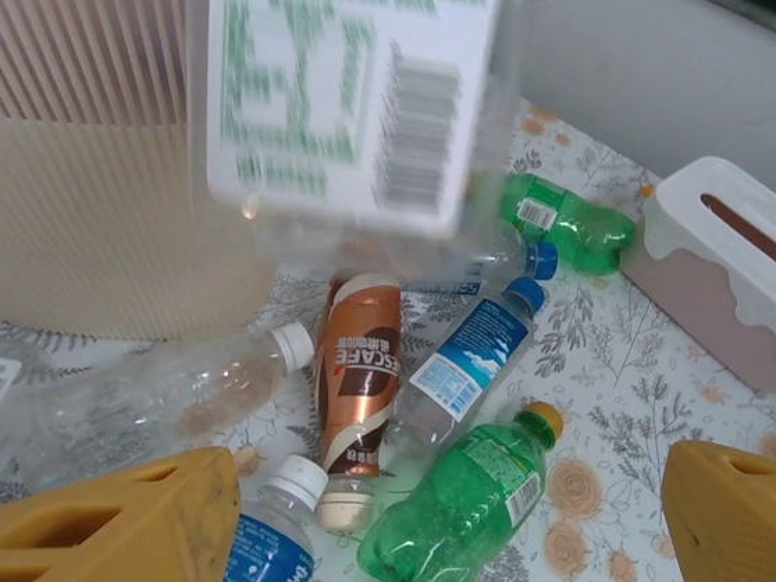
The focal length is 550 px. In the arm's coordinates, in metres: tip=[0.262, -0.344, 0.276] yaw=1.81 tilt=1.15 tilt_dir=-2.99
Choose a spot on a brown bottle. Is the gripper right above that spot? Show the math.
Brown bottle: pixel (359, 379)
Spot straight below the gripper: below the picture
Offset right in the picture ≈ -0.014 m
Offset up in the picture ≈ 0.130 m
Picture right, in the arm's axes = (cos(yaw), sin(yaw)) = (cos(1.81), sin(1.81)) = (-0.237, 0.972)
Picture up, in the arm's axes = (-sin(yaw), cos(yaw)) = (-0.972, -0.237)
Move = offset right × picture right + offset up × picture up = -0.014 × (-0.237, 0.972) + 0.130 × (-0.972, -0.237) = (-0.123, -0.044) m
Target = tip + move = (0.262, -0.344) + (-0.123, -0.044) = (0.139, -0.388) m
Length of the move = √((-0.123)² + (-0.044)²) = 0.131 m
Lined up (within 0.02 m)? 0.131 ≥ 0.02, so no
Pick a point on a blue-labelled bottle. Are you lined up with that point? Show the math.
Blue-labelled bottle: pixel (466, 365)
Spot straight below the gripper: below the picture
Offset right in the picture ≈ 0.054 m
Offset up in the picture ≈ 0.144 m
Picture right, in the arm's axes = (cos(yaw), sin(yaw)) = (cos(1.81), sin(1.81)) = (-0.237, 0.972)
Picture up, in the arm's axes = (-sin(yaw), cos(yaw)) = (-0.972, -0.237)
Move = offset right × picture right + offset up × picture up = 0.054 × (-0.237, 0.972) + 0.144 × (-0.972, -0.237) = (-0.153, 0.018) m
Target = tip + move = (0.262, -0.344) + (-0.153, 0.018) = (0.109, -0.326) m
Length of the move = √((-0.153)² + 0.018²) = 0.154 m
Lined up (within 0.02 m)? 0.154 ≥ 0.02, so no
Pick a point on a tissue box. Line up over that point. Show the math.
Tissue box: pixel (751, 274)
Spot straight below the gripper: below the picture
Offset right in the picture ≈ 0.274 m
Offset up in the picture ≈ 0.231 m
Picture right, in the arm's axes = (cos(yaw), sin(yaw)) = (cos(1.81), sin(1.81)) = (-0.237, 0.972)
Picture up, in the arm's axes = (-sin(yaw), cos(yaw)) = (-0.972, -0.237)
Move = offset right × picture right + offset up × picture up = 0.274 × (-0.237, 0.972) + 0.231 × (-0.972, -0.237) = (-0.289, 0.212) m
Target = tip + move = (0.262, -0.344) + (-0.289, 0.212) = (-0.027, -0.132) m
Length of the move = √((-0.289)² + 0.212²) = 0.358 m
Lined up before moving (within 0.02 m)? 0.358 ≥ 0.02, so no
